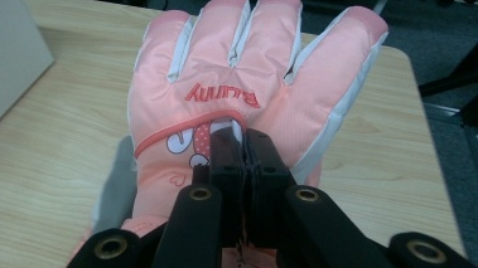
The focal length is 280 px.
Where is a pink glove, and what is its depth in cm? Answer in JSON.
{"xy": [227, 73], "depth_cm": 13.6}
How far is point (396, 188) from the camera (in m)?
0.288
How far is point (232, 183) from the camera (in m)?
0.080
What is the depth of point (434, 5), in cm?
169.2
